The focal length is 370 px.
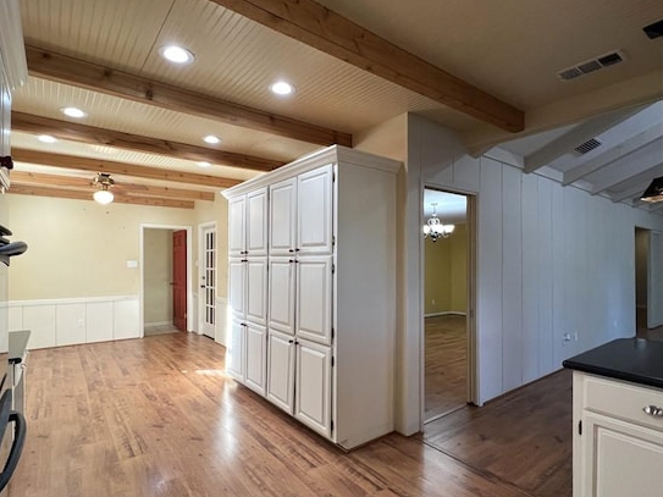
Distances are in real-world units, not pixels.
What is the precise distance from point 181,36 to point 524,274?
4033 mm

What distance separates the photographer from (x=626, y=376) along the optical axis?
5.23 ft

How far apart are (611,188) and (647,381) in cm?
560

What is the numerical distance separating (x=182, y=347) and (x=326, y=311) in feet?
13.6

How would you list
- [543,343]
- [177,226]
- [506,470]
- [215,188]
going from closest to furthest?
[506,470] → [543,343] → [215,188] → [177,226]

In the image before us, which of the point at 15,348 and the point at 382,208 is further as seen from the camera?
the point at 382,208

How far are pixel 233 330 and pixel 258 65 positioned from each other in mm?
2845

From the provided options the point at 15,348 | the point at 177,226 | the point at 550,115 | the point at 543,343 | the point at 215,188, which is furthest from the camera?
the point at 177,226

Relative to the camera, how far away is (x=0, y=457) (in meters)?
1.03

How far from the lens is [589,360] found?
1.80m

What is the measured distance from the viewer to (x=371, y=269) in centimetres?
294

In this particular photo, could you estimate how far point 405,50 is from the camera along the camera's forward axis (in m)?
2.26

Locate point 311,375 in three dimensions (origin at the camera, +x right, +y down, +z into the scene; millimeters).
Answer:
(-159, 1029, 2916)

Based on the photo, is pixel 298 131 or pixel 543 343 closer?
pixel 298 131

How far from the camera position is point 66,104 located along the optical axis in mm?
2905

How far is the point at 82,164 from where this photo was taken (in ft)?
14.5

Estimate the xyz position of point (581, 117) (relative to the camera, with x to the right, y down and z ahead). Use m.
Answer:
(1.92, -1.00, 2.85)

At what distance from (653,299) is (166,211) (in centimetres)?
1072

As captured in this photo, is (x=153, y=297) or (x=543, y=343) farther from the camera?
(x=153, y=297)

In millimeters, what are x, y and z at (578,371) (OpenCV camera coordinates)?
(1213, 609, 1783)

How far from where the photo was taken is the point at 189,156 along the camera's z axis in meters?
3.98

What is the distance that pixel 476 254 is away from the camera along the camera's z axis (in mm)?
3635

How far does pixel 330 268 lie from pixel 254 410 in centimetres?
171
